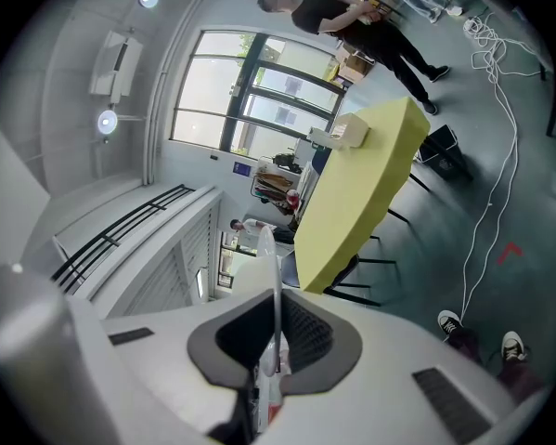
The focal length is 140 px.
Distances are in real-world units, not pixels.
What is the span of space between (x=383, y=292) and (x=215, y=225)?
176.01 inches

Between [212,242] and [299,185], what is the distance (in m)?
3.612

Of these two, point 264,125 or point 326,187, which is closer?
point 326,187

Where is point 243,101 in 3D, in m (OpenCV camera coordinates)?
(-0.901, -3.111, 2.926)

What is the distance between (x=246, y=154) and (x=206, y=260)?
3920mm

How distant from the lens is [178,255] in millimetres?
2458

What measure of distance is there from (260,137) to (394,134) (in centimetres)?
372.3

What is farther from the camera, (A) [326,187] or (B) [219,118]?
(B) [219,118]

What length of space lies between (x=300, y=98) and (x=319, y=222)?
3711 millimetres

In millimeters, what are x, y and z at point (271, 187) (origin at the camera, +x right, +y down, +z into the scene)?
(-156, -838, 3270)

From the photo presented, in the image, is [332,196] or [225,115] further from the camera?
[225,115]

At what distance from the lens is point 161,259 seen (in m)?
1.690

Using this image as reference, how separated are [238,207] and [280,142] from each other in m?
2.194

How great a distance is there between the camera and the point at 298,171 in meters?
3.191

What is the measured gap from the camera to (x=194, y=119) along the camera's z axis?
3.128 meters

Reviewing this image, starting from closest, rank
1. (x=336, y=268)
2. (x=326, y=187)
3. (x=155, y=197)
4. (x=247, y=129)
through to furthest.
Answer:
(x=336, y=268) → (x=326, y=187) → (x=155, y=197) → (x=247, y=129)

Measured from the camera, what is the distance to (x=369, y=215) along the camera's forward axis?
51.9 centimetres

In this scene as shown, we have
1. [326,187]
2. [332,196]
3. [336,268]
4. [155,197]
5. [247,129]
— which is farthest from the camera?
[247,129]

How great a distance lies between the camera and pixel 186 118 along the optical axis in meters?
3.096

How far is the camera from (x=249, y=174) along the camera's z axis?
141.46 inches

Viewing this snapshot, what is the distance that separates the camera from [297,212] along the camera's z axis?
9.487 ft

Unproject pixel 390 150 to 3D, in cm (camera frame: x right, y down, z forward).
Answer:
(41.5, -26.8, 40.3)

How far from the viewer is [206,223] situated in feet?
13.156
